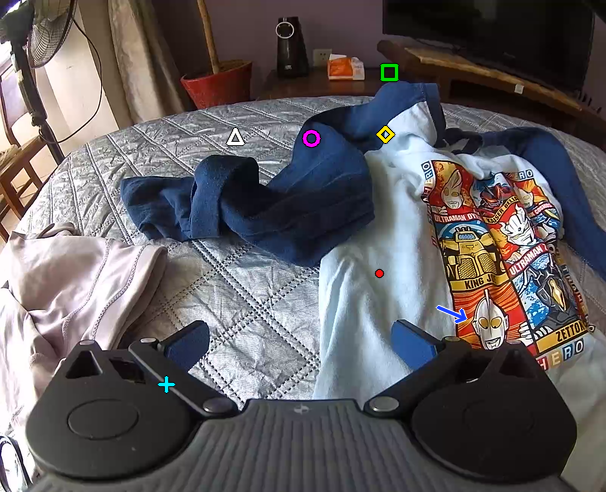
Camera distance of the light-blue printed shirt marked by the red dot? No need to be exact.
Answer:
The estimated depth of the light-blue printed shirt marked by the red dot from the camera is 17 cm.
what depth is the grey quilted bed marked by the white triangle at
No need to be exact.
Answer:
From the lens, the grey quilted bed marked by the white triangle is about 31 cm away.
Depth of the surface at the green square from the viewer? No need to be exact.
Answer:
Seen from the camera, the surface at the green square lies at a depth of 82 cm.
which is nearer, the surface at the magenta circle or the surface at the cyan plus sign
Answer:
Comparing the surface at the magenta circle and the surface at the cyan plus sign, the smaller distance from the camera belongs to the surface at the cyan plus sign.
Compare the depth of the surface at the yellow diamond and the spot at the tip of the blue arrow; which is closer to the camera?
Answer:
Out of the surface at the yellow diamond and the spot at the tip of the blue arrow, closest to the camera is the spot at the tip of the blue arrow.
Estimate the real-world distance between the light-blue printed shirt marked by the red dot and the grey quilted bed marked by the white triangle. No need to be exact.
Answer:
The light-blue printed shirt marked by the red dot and the grey quilted bed marked by the white triangle sit about 24 cm from each other.
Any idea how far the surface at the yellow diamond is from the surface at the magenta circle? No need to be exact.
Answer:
The vector from the surface at the yellow diamond to the surface at the magenta circle has a length of 7 cm.
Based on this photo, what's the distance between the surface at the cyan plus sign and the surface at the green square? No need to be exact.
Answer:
Going straight from the surface at the cyan plus sign to the surface at the green square covers 110 cm.
